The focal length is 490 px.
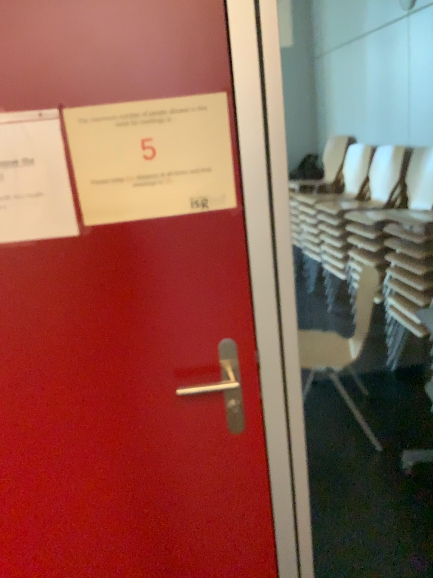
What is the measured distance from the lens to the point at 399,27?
3.02m

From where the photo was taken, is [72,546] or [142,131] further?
[72,546]

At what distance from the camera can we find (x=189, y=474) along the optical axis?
44.6 inches

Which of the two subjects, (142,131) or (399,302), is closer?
(142,131)

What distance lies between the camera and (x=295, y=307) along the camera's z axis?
9.11 ft

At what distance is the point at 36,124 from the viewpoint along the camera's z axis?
878mm

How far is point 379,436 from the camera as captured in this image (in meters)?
2.47

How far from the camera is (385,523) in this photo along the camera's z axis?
195 centimetres

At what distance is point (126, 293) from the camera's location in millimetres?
993

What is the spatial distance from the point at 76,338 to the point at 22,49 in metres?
0.54

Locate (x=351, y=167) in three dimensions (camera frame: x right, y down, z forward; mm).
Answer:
(729, -617, 2619)

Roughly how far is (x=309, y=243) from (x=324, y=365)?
3.07ft

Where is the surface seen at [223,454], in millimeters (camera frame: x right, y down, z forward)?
(18, 394, 1130)

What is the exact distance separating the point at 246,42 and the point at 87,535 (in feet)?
3.64

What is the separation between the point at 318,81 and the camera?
2.51 meters

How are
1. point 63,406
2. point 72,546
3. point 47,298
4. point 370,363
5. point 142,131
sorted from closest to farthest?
point 142,131 → point 47,298 → point 63,406 → point 72,546 → point 370,363

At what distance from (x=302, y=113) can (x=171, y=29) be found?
1.78m

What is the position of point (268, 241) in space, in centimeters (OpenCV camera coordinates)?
(11, -8, 100)

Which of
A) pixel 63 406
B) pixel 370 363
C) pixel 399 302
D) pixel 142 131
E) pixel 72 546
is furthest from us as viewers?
pixel 370 363

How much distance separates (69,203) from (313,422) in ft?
6.90

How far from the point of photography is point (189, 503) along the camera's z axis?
3.79 ft

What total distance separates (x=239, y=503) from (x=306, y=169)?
6.01ft

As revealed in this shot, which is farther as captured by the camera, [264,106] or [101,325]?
[101,325]
